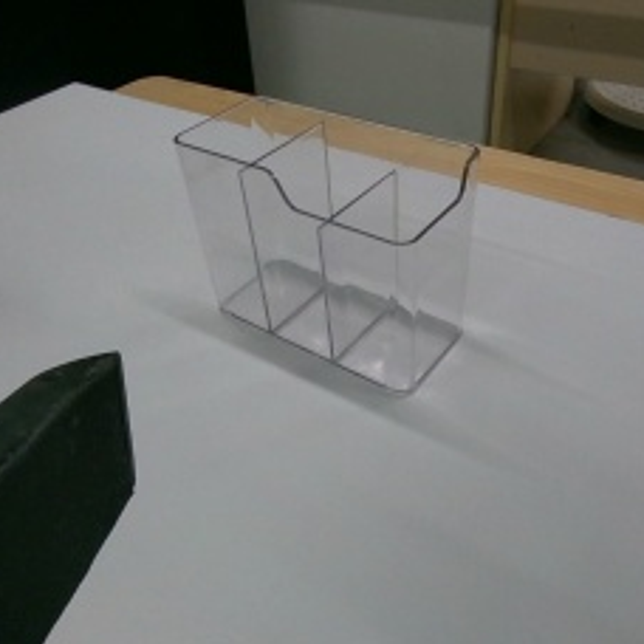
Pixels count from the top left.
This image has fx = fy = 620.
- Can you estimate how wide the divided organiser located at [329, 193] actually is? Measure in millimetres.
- 132 mm
